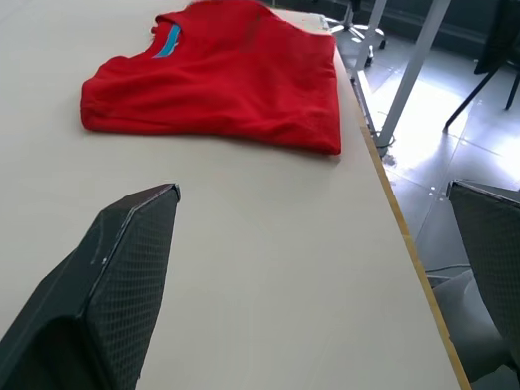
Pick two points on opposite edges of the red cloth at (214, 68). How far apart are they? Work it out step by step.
Physical span: about 21.7 cm
Edges: (112, 58), (336, 81)
Apparent span = sqrt((336 - 112)^2 + (81 - 58)^2) = 225 px
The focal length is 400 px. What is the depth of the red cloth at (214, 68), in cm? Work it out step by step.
Distance from the camera = focal length * physical span / apparent span = 400 * 21.7 / 225 = 38.6 cm
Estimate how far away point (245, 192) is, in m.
0.270
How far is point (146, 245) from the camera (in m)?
0.076
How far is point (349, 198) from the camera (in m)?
0.280
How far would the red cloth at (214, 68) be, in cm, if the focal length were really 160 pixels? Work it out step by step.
Distance from the camera = focal length * physical span / apparent span = 160 * 21.7 / 225 = 15.4 cm
